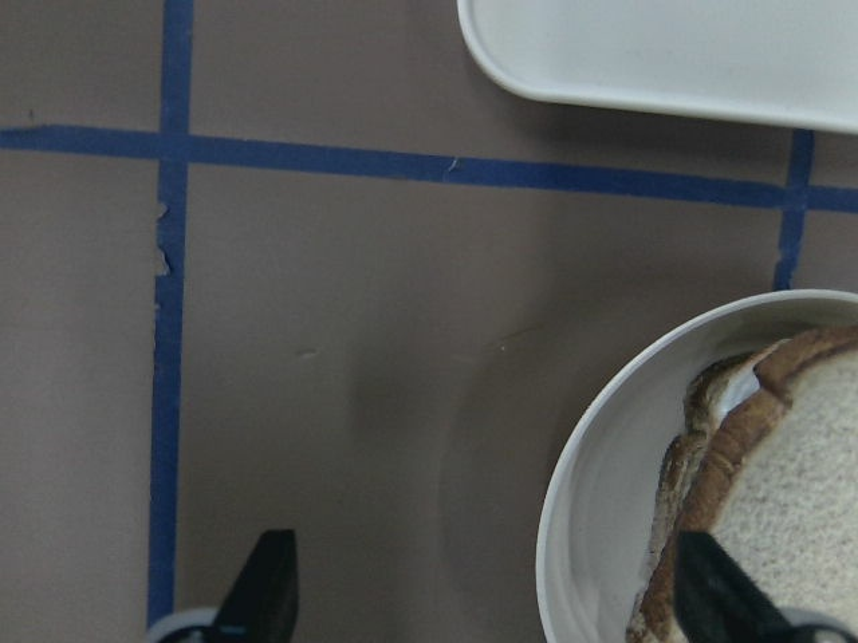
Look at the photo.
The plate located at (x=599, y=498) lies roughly 106 millimeters from the fingertips.
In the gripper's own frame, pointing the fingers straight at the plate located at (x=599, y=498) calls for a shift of 55 millimeters right and 22 millimeters down.
